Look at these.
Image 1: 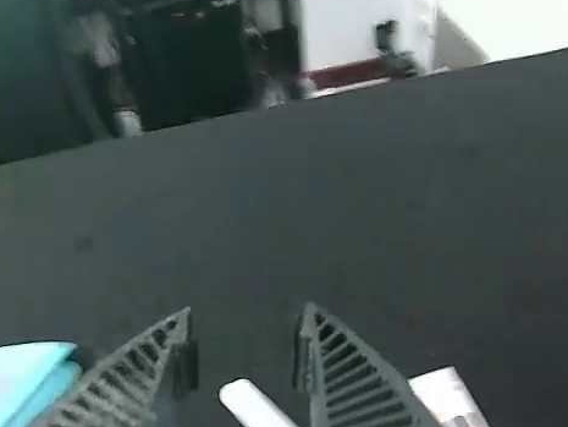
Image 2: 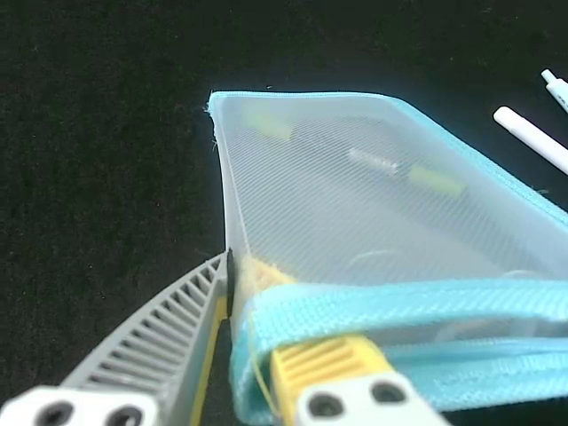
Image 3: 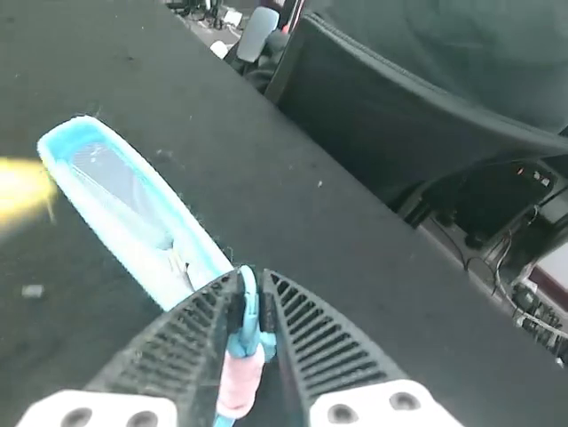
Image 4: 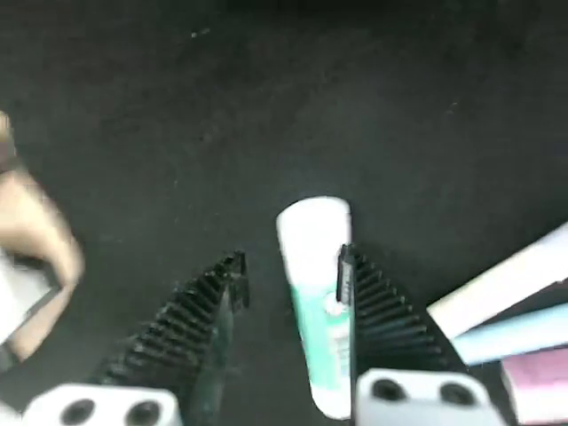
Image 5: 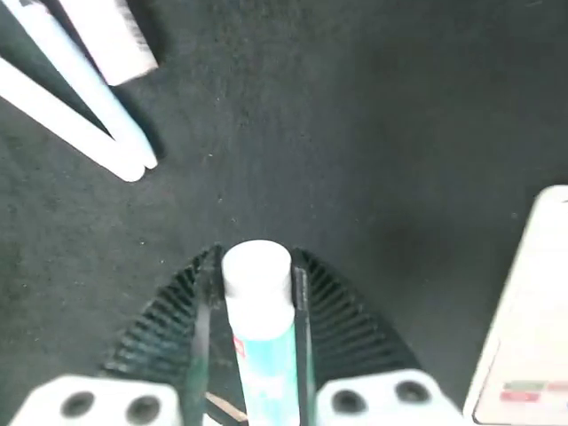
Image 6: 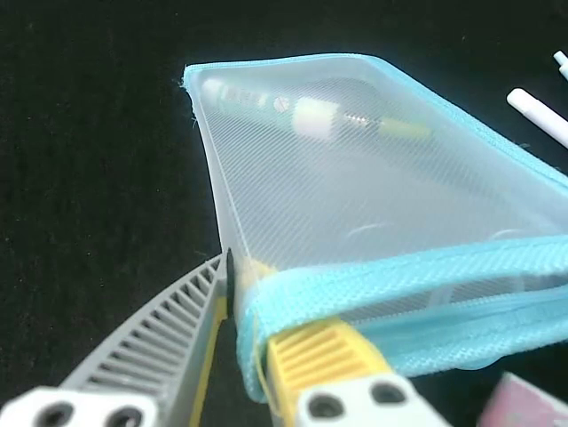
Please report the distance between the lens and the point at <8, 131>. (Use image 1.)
67.5 cm
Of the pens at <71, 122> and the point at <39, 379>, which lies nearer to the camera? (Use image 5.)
the pens at <71, 122>
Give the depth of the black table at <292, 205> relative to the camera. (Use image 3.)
45.0 cm
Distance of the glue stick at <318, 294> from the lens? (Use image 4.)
13.8 cm
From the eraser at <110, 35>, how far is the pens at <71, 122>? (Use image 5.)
4.8 cm
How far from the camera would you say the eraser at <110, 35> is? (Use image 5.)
14.6 cm
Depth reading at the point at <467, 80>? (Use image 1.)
40.3 cm
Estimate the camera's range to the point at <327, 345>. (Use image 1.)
11.2 cm
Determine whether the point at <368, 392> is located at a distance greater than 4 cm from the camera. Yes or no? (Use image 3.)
yes
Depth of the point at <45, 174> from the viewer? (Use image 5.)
19.2 cm
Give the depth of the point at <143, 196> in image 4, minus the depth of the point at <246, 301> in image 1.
-15.2 cm
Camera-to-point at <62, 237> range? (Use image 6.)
24.9 cm
